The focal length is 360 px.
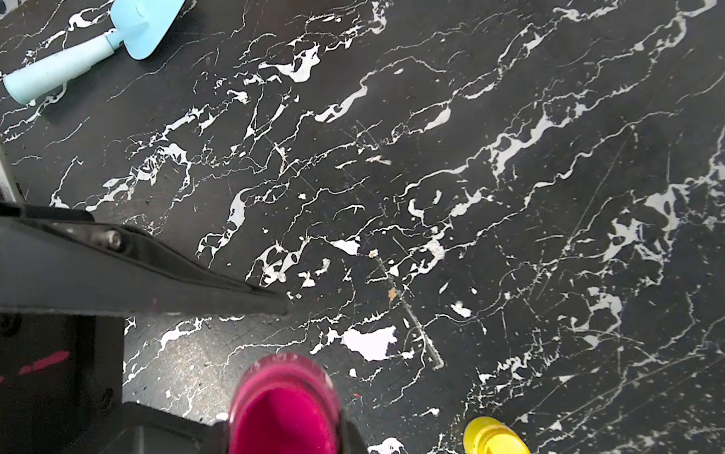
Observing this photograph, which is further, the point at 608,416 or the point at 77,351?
the point at 608,416

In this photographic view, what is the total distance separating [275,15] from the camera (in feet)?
1.091

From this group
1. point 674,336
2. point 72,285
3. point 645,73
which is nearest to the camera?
point 72,285

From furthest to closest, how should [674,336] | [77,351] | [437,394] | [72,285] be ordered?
[674,336] → [437,394] → [77,351] → [72,285]

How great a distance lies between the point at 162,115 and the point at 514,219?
316 mm

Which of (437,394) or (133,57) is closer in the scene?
(437,394)

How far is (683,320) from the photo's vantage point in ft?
1.016

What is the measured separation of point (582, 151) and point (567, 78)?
0.058 metres

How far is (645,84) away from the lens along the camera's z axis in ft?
1.113

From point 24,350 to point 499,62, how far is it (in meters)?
0.361

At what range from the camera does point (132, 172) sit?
0.301 metres

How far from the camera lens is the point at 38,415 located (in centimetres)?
9.1

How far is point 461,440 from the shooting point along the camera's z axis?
0.283 meters

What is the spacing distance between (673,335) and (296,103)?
0.327m

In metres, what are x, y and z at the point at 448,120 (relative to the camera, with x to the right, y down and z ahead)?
(0.067, -0.082, 0.324)

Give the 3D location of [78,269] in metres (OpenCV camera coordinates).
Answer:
(-0.074, 0.010, 0.081)

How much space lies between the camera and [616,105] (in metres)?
0.335

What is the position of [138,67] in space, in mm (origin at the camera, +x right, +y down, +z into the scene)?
(-219, -146, 319)

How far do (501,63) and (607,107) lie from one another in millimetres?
86

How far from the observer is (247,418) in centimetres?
8.1

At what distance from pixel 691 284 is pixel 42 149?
55.3 cm

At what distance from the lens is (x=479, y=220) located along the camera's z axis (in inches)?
12.26

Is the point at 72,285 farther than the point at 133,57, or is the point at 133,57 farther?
the point at 133,57
